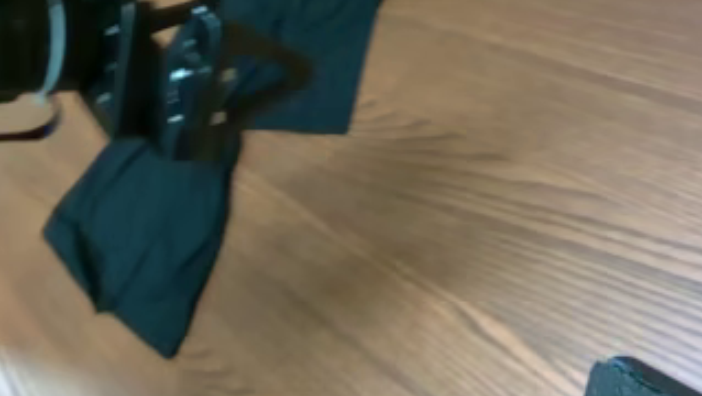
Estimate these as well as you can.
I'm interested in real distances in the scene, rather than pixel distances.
Measured point to point, the spot at pixel x=597, y=287 and the spot at pixel x=652, y=119 are 0.133 meters apart.
Measured point to point, the spot at pixel x=291, y=177 and the spot at pixel x=619, y=102 are 0.300 meters apart.
Measured point to point, the spot at pixel x=216, y=232 and the spot at pixel x=632, y=207 are 0.382 meters apart.
Comparing how far the spot at pixel x=652, y=119 and the spot at pixel x=216, y=232 are from the camera, the nearer is the spot at pixel x=652, y=119.
Seen from the camera, the spot at pixel x=291, y=177 lies at a depth of 0.709 meters.
